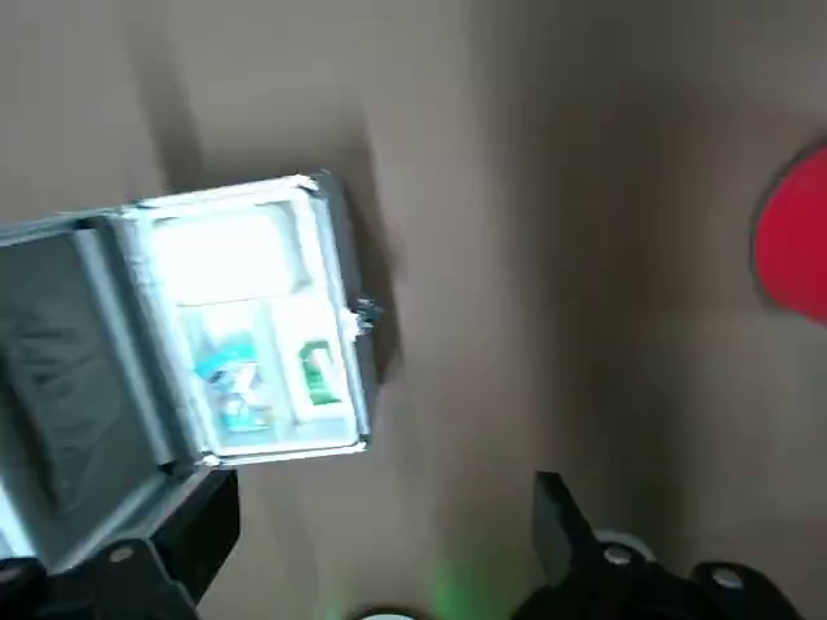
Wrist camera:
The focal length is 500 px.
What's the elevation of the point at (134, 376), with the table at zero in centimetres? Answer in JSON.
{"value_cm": 13.0}
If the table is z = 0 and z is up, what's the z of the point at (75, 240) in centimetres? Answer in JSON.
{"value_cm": 13.7}
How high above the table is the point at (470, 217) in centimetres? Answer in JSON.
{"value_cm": 0.0}
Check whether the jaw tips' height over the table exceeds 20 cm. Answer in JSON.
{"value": true}
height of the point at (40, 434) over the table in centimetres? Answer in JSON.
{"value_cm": 22.6}
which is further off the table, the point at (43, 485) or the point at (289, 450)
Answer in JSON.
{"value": "point at (43, 485)"}
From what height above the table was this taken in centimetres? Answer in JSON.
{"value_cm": 52.3}
